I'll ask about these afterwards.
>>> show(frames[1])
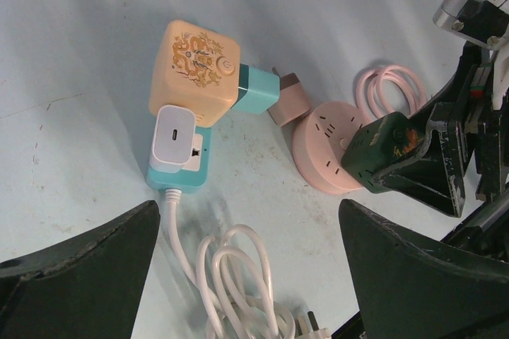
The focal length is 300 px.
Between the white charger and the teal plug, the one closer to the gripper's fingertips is the white charger.
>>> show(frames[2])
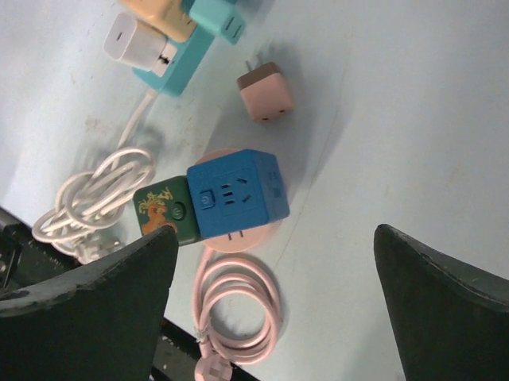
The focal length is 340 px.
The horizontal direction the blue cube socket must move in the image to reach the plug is left.
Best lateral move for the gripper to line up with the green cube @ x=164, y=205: left.
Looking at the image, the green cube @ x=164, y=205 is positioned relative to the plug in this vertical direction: down.
